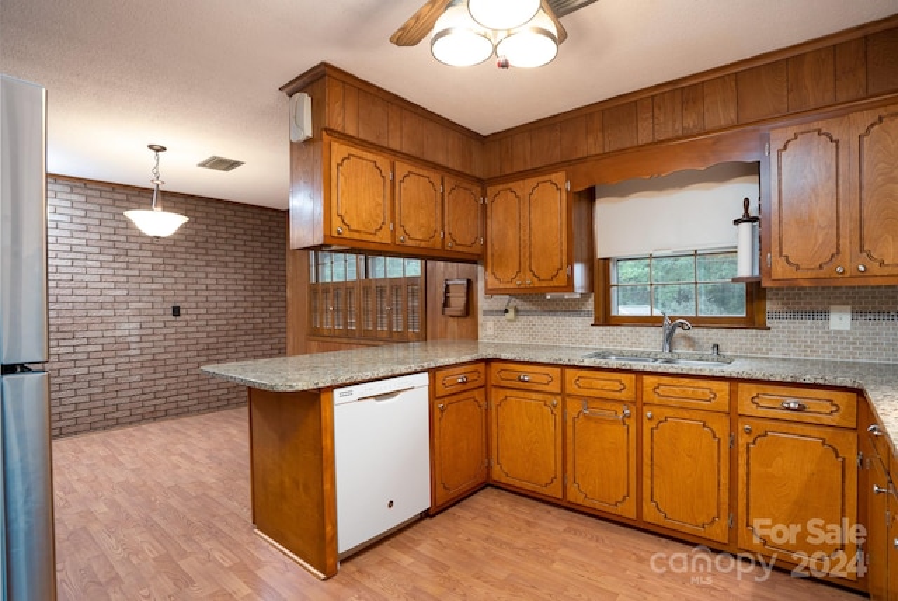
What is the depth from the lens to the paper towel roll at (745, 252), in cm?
242.6
